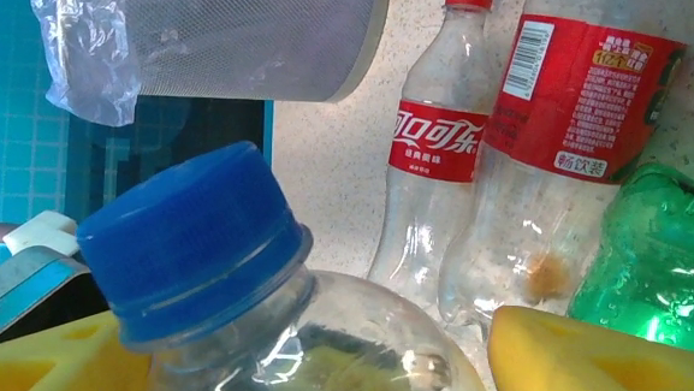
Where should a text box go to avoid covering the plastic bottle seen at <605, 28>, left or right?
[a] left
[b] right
[a] left

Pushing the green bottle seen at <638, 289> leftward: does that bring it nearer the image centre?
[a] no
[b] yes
[b] yes

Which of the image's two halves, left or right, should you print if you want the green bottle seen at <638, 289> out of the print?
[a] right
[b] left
[b] left

